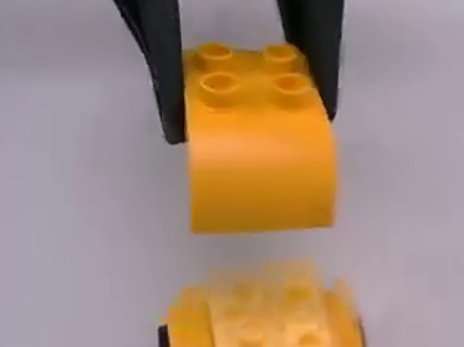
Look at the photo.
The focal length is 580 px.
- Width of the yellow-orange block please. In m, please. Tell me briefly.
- 0.030 m wide.
